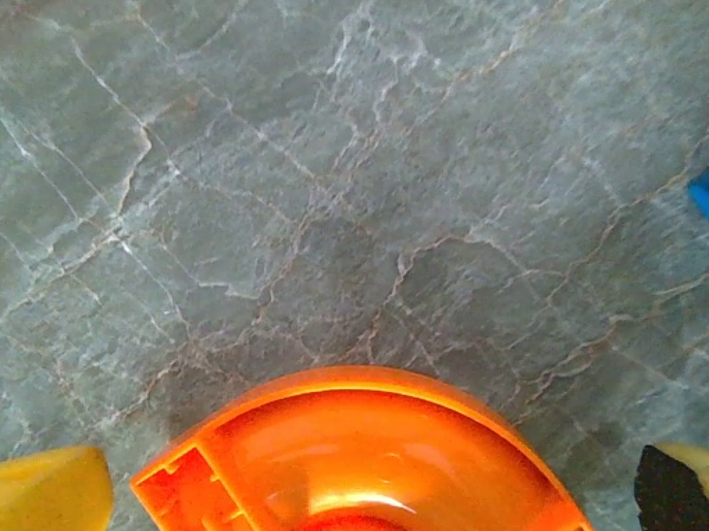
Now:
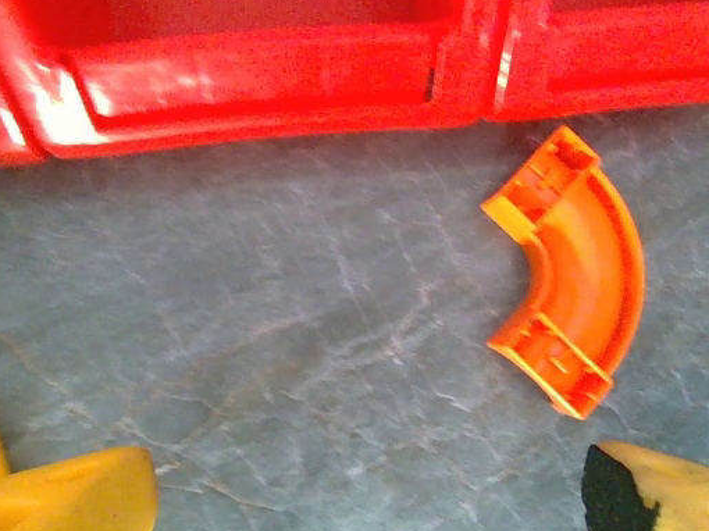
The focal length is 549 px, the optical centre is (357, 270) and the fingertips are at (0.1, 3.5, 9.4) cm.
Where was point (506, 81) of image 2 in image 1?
out of view
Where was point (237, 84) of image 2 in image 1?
out of view
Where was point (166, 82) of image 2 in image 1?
out of view
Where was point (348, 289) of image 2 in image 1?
[27, 157]
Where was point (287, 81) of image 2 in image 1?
out of view
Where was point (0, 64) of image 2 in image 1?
out of view
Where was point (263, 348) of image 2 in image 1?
out of view
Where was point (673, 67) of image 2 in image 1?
out of view
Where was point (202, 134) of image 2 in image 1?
out of view
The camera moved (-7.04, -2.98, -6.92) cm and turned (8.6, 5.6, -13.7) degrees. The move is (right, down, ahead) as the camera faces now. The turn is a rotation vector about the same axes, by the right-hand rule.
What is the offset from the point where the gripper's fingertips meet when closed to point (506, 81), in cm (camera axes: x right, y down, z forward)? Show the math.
Same point in image 1: out of view, so can't triangulate
Depth ≈ 14.5 cm
Right of the camera = (x - centre x) * depth / focal length = (506 - 357) * 14.5 / 549 = 3.9 cm
Down from the camera = (y - centre y) * depth / focal length = (81 - 270) * 14.5 / 549 = -5.0 cm
From the fingertips = (right, down, depth) - fingertips = (3.9, -5.0, 14.5) - (0.1, 3.5, 9.4) = (3.8, -8.5, 5.1) cm
Is that point where the fingertips would close? no
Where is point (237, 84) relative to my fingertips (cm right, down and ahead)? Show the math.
Same point in image 1: out of view, so can't triangulate
Depth ≈ 14.1 cm
Right of the camera = (x - centre x) * depth / focal length = (237 - 357) * 14.1 / 549 = -3.1 cm
Down from the camera = (y - centre y) * depth / focal length = (84 - 270) * 14.1 / 549 = -4.8 cm
From the fingertips = (right, down, depth) - fingertips = (-3.1, -4.8, 14.1) - (0.1, 3.5, 9.4) = (-3.2, -8.3, 4.7) cm
Is that point where the fingertips would close? no
